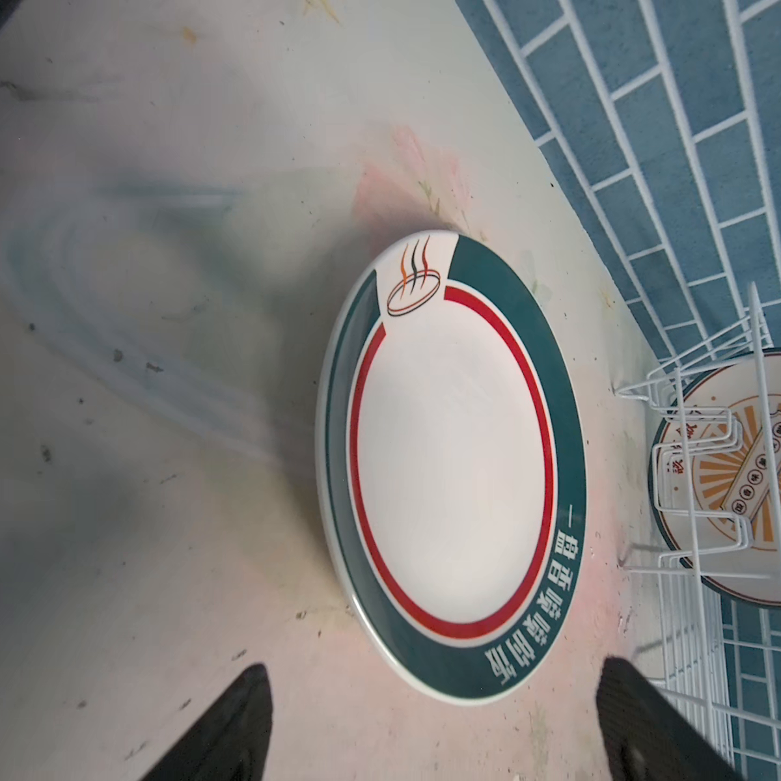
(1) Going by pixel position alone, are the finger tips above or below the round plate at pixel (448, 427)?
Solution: below
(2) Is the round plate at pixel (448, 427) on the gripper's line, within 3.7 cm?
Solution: yes
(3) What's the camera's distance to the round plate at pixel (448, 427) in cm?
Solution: 22.2
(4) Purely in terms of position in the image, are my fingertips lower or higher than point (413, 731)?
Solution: higher
